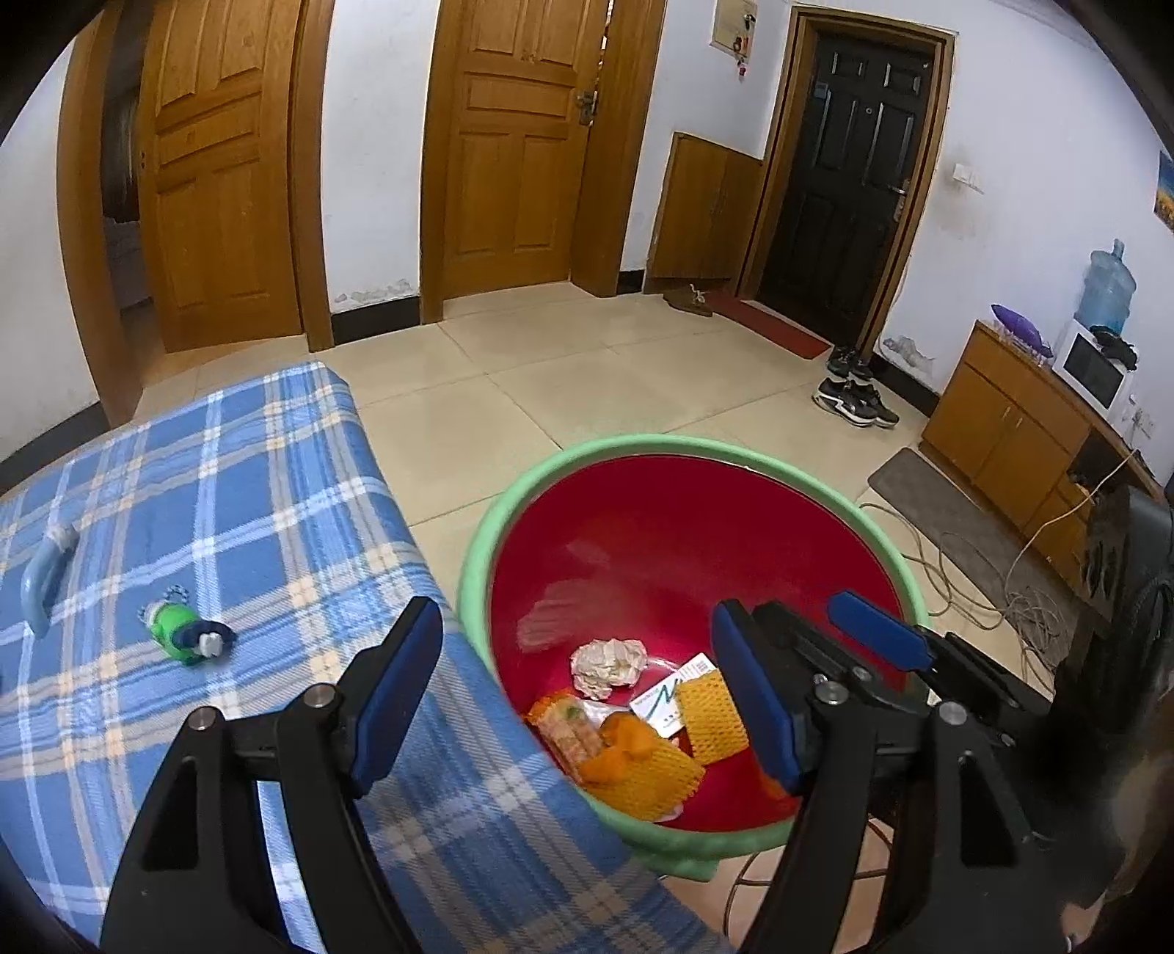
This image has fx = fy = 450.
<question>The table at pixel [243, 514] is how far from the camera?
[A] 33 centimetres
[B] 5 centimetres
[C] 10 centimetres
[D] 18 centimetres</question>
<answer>D</answer>
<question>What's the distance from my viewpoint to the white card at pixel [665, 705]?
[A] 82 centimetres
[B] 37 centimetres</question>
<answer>B</answer>
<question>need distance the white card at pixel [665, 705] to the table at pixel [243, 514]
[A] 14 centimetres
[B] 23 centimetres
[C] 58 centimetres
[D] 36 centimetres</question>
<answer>D</answer>
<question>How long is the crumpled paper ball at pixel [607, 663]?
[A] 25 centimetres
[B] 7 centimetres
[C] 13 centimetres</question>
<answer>B</answer>
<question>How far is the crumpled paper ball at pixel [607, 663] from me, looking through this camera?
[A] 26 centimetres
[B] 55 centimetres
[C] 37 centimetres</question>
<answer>C</answer>
